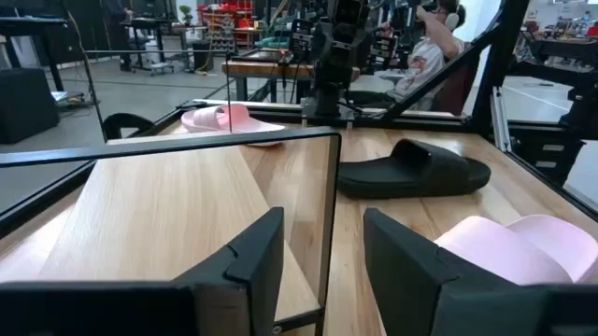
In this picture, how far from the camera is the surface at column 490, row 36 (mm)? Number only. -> 642
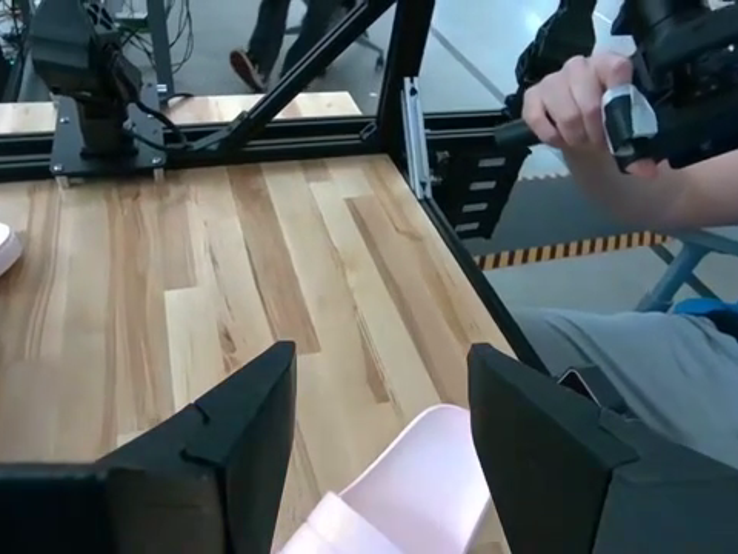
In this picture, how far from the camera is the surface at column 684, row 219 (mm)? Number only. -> 570
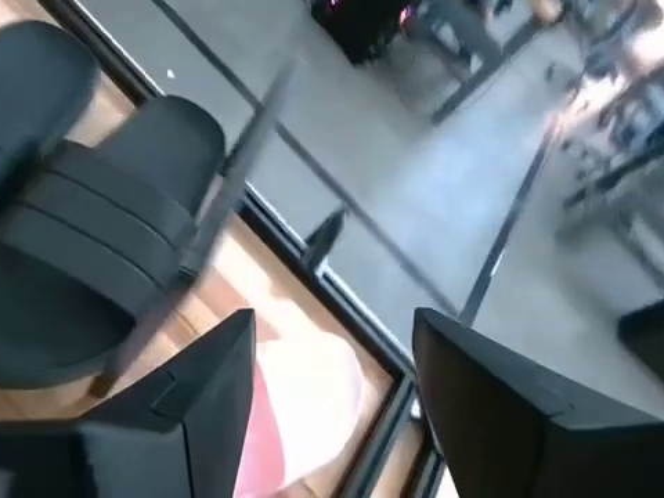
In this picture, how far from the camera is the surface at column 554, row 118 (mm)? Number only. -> 4726
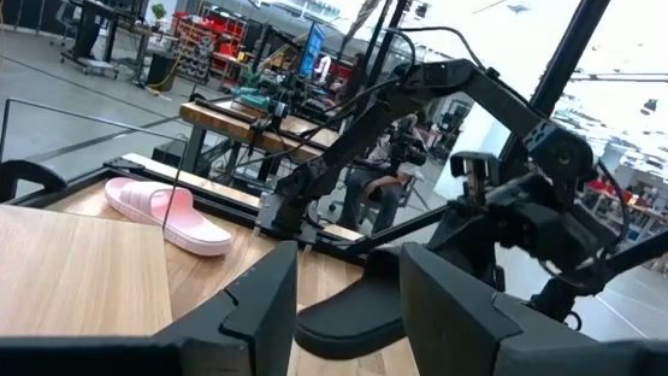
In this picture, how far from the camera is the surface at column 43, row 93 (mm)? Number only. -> 3925
